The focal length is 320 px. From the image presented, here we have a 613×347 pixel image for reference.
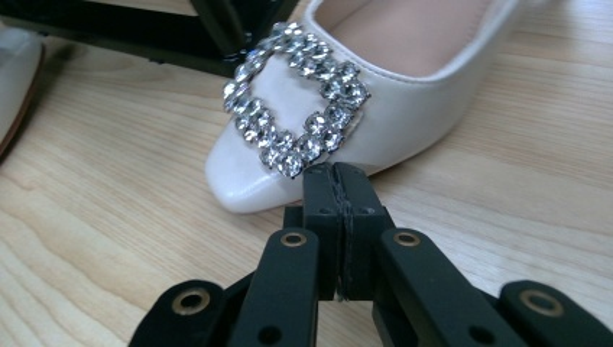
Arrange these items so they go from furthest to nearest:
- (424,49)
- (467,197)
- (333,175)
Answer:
(424,49), (467,197), (333,175)

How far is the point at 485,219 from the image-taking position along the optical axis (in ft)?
0.373

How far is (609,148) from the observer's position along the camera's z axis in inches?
4.46

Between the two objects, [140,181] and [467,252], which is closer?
[467,252]

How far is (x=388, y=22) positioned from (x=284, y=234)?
0.423 ft

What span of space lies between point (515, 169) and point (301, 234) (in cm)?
9.4

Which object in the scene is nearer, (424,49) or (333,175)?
(333,175)

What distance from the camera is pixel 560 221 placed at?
0.353ft

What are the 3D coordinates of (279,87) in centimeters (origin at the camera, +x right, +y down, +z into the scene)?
(-0.9, -3.0, 11.0)

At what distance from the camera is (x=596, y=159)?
0.370 feet

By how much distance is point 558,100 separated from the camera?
0.410 feet

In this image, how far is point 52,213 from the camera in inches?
6.55

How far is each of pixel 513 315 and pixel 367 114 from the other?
0.069 metres

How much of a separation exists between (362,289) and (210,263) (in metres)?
0.078

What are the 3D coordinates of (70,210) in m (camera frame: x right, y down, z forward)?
(-0.124, 0.020, 0.164)

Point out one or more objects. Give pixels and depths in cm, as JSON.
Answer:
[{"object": "crystal buckle", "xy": [297, 99], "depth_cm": 10.6}]

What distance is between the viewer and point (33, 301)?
14.6cm

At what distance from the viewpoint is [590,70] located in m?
0.127
